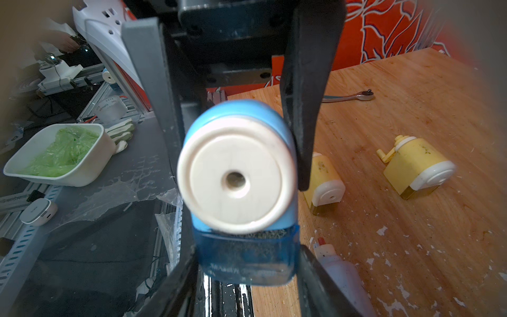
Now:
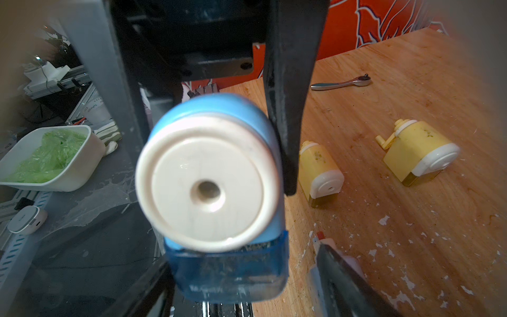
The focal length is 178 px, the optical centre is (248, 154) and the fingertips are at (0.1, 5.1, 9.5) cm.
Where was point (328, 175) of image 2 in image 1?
[330, 184]
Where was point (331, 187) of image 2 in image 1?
[333, 196]
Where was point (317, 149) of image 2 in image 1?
[320, 160]
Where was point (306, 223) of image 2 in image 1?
[307, 229]
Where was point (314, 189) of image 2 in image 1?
[316, 197]
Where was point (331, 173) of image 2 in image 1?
[333, 183]
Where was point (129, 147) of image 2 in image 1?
[169, 142]
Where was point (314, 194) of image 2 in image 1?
[315, 202]
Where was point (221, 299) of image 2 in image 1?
[236, 280]
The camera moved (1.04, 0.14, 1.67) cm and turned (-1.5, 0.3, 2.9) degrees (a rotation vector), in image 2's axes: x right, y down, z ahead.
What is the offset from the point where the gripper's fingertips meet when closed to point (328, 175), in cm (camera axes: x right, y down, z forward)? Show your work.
Same point in image 1: (330, 184)
Lens distortion: small
With the camera's turn undone = (330, 184) rotated by (1.5, -0.3, -2.9) degrees = (330, 175)
Disparity in x = 330 - 328 = 2 px, too small to triangulate
Depth ~ 25.2 cm
Right of the camera ~ 11.5 cm
Down from the camera ~ 2.7 cm
Offset = (right, down, depth) - fingertips = (11.5, 2.7, 25.2) - (0.1, 5.1, 9.5) = (11.4, -2.4, 15.7) cm
Would closing now pinch that exact spot? no
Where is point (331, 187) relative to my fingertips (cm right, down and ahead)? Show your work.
Same point in image 1: (333, 196)
Lens distortion: small
With the camera's turn undone = (333, 196) rotated by (1.5, -0.3, -2.9) degrees = (333, 187)
Disparity in x = 333 - 331 = 2 px, too small to triangulate
Depth ~ 26.4 cm
Right of the camera ~ 12.5 cm
Down from the camera ~ 4.5 cm
Offset = (right, down, depth) - fingertips = (12.5, 4.5, 26.4) - (0.1, 5.1, 9.5) = (12.4, -0.6, 16.9) cm
Would closing now pinch that exact spot? no
